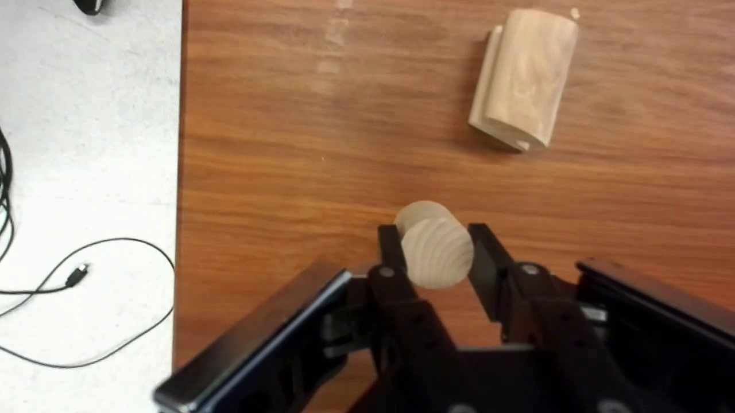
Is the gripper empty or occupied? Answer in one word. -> Occupied
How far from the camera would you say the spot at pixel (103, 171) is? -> 100.3 cm
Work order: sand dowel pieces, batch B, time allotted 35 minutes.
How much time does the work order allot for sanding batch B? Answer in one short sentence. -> The work order allots 35 minutes.
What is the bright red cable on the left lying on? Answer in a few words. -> The cable is black, on a whitish surface.
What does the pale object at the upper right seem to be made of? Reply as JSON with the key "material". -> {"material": "wood"}
